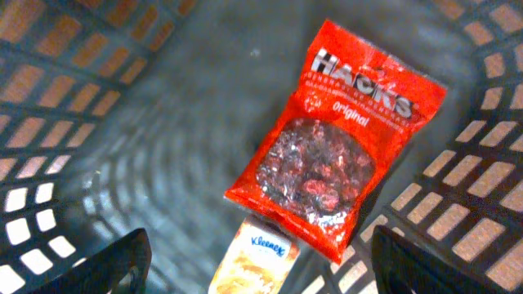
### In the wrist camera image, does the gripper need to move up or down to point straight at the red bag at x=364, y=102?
Up.

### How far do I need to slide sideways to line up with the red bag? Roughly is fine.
Right by 76 millimeters.

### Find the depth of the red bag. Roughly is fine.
197 millimeters.

